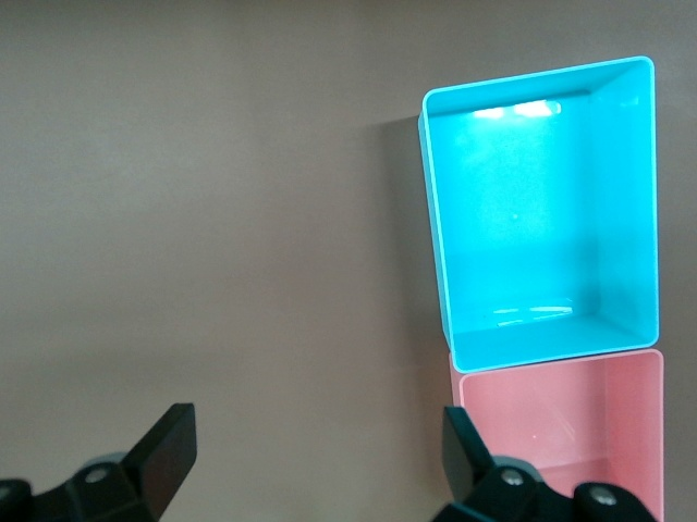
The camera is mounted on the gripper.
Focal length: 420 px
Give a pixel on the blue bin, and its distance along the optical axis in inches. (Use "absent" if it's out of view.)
(648, 195), 17.7 inches

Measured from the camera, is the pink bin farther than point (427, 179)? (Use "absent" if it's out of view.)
yes

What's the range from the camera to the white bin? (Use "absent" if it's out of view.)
absent

